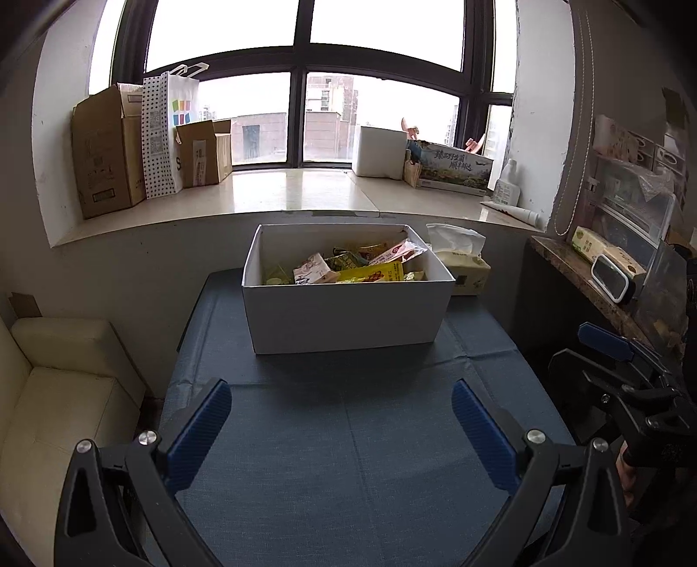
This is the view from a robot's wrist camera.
Query: What distance is the spot at pixel (374, 159) from the camera at? [metres]
Result: 0.803
Query: From the camera, how far is the spot at pixel (493, 173)? [metres]
Result: 0.848
Query: Need depth of the spot at pixel (495, 100) from the camera. [metres]
Result: 0.710
